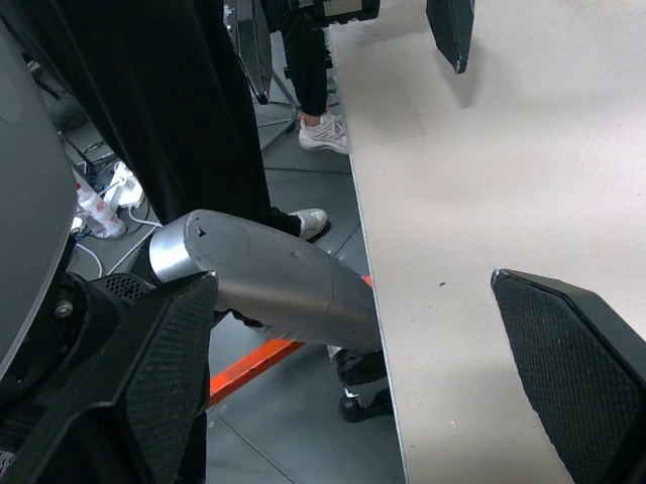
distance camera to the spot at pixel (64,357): 20.7cm
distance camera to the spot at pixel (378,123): 16.9cm
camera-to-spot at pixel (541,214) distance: 12.4cm
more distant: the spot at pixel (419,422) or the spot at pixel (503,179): the spot at pixel (503,179)
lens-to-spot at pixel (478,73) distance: 17.4cm
